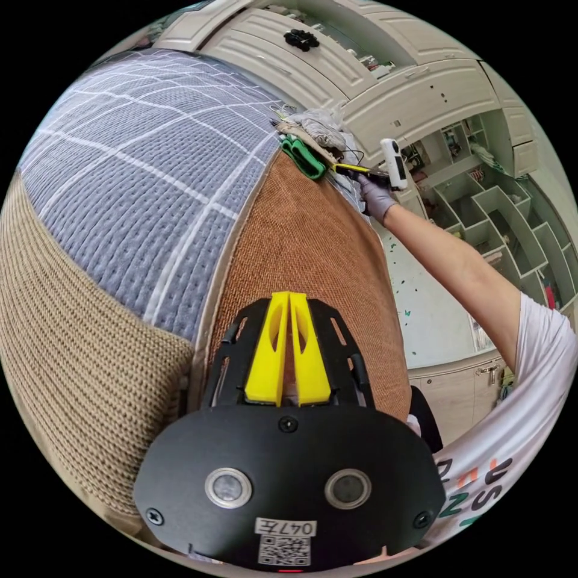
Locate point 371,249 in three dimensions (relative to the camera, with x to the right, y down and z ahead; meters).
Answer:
(0.436, -0.250, 0.866)

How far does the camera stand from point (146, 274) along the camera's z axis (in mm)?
171

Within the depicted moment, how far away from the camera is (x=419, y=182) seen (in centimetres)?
215.5

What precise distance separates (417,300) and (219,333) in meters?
2.568

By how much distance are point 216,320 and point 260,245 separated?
180 mm

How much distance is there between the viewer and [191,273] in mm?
220

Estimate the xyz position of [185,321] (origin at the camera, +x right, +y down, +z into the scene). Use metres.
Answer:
(-0.138, 0.035, 0.194)

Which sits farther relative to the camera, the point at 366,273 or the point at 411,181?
the point at 411,181

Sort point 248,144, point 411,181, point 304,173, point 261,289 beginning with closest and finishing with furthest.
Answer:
point 261,289, point 248,144, point 304,173, point 411,181

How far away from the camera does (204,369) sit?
189 millimetres

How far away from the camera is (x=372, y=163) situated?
1.513 m

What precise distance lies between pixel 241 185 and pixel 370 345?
0.603 metres

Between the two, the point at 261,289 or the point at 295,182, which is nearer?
the point at 261,289

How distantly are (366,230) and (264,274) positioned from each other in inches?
35.15

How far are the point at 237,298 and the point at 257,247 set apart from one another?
0.119m

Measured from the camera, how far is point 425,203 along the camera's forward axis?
2.484 meters

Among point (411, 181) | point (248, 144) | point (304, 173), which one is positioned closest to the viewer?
point (248, 144)

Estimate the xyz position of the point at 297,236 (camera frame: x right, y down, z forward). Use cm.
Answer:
(1.2, -15.3, 43.5)

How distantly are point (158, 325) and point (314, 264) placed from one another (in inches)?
14.73

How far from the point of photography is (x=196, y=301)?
0.213 metres

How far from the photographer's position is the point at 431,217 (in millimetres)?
2467

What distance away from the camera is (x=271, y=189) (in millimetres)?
433

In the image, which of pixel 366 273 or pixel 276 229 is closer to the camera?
pixel 276 229
